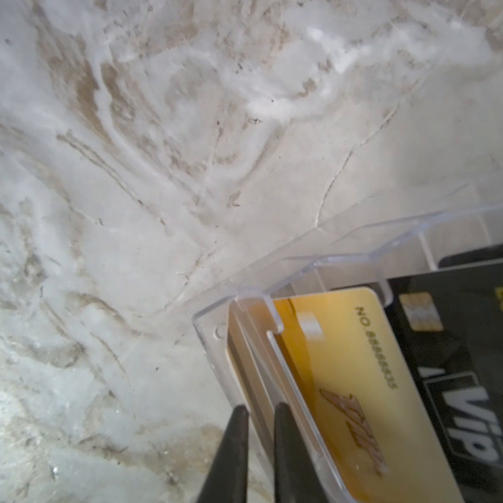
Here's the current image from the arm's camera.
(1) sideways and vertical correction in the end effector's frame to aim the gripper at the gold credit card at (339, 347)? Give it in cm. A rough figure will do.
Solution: The in-plane displacement from the gripper axis to the gold credit card at (339, 347) amounts to 2 cm right and 2 cm up.
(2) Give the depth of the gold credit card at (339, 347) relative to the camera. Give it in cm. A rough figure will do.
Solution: The camera is 9 cm from the gold credit card at (339, 347).
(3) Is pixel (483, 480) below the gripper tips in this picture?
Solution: Yes.
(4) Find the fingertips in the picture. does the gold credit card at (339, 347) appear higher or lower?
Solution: The gold credit card at (339, 347) is higher in the picture.
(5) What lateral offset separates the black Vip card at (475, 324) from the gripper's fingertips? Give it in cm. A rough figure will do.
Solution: Maybe 5 cm right.
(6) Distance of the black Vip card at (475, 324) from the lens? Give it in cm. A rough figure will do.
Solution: It's 7 cm away.
